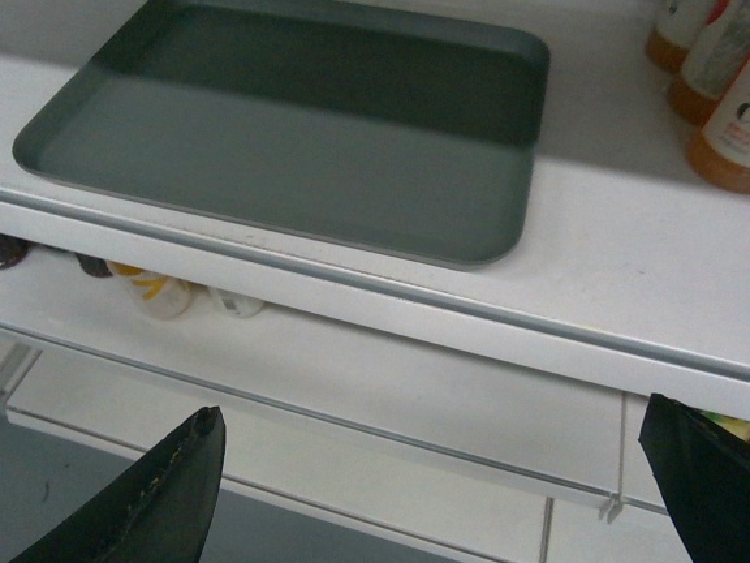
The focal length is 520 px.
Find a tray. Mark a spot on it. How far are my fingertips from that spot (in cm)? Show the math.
Where the fingertips would meet: at (430, 419), depth ≈ 10.1 cm
Tray: at (298, 124), depth ≈ 38.3 cm
Forward = object depth − fingertip depth = 38.3 − 10.1 = 28.2 cm
Right of the fingertips ≈ -7.1 cm
Down from the fingertips ≈ -15.3 cm
Distance = √(forward² + right² + down²) = √(28.2² + (-7.1)² + (-15.3)²) = 32.9 cm
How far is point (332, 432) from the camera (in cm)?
57.3
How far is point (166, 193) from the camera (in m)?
0.344
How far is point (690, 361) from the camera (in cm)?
28.3
